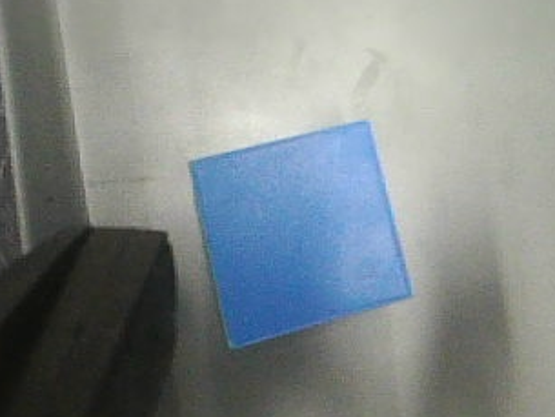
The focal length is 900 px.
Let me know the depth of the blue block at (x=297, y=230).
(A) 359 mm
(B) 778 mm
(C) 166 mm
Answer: C
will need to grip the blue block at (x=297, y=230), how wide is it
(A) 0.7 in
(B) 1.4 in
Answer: B
